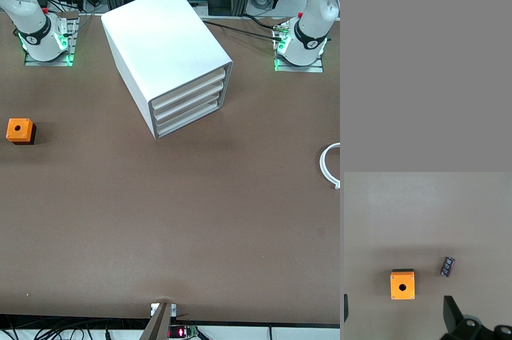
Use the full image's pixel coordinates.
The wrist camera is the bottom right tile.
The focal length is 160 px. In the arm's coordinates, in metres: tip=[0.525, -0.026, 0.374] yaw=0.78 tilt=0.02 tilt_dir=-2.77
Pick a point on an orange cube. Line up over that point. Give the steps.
Orange cube: pixel (403, 285)
Spot straight below the gripper: (405, 245)
Gap right in the image ≈ -0.007 m
Gap up in the image ≈ -0.117 m
Image right, in the arm's axes = (cos(yaw), sin(yaw)) = (cos(0.78), sin(0.78)) = (0.711, 0.703)
Image up, in the arm's axes = (-sin(yaw), cos(yaw)) = (-0.703, 0.711)
Move = gap right × image right + gap up × image up = -0.007 × (0.711, 0.703) + (-0.117) × (-0.703, 0.711) = (0.077, -0.088) m
New position = tip + move = (0.525, -0.026) + (0.077, -0.088) = (0.602, -0.114) m
Distance to move = √(0.077² + (-0.088)²) = 0.117 m
Lined up before the move (within 0.02 m)? 0.117 ≥ 0.02, so no
